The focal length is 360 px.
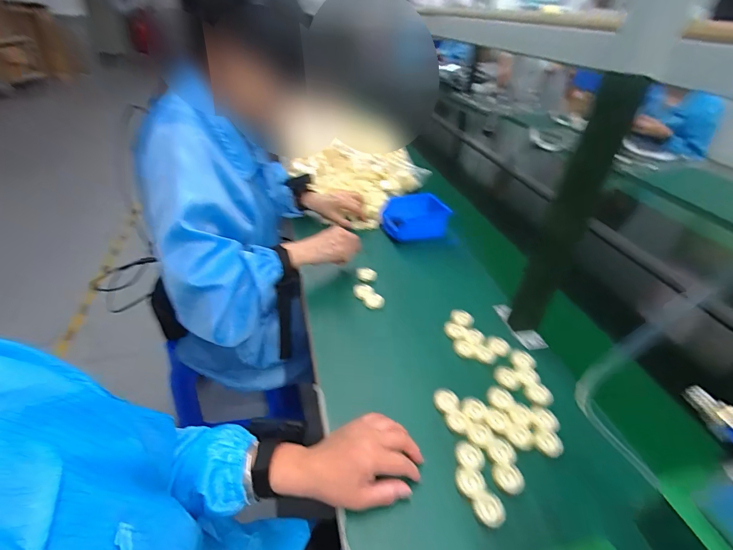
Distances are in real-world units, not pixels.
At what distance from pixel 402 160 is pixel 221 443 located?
0.92 metres

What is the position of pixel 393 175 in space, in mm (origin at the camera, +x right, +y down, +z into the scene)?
(78, -289, 1057)

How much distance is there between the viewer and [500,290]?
28.58 inches

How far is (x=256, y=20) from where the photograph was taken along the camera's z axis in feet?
2.03

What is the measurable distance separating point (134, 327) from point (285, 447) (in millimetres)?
664

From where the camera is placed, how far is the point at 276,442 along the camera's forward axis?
43.3 cm

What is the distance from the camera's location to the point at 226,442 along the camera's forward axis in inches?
16.25

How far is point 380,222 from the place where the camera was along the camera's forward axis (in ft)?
2.95

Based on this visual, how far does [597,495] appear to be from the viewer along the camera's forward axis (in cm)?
46.5

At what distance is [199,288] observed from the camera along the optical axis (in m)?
0.57

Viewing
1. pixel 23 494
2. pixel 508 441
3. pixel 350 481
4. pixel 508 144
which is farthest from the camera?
pixel 508 144

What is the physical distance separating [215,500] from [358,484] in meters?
0.15

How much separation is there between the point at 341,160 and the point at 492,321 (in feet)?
2.25

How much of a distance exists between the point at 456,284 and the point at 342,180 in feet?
1.52

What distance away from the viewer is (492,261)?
31.48 inches

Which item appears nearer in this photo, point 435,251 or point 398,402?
point 398,402

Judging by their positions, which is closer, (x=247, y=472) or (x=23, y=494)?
(x=23, y=494)

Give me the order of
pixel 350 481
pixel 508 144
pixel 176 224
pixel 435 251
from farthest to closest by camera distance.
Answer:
1. pixel 508 144
2. pixel 435 251
3. pixel 176 224
4. pixel 350 481

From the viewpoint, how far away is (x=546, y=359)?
591 mm

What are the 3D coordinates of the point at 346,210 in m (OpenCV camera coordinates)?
(-0.049, -0.159, 0.891)

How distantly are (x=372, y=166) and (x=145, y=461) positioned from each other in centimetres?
92.6

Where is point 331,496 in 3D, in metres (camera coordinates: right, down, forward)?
(-0.038, 0.237, 0.388)

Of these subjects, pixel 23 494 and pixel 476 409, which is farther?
pixel 476 409
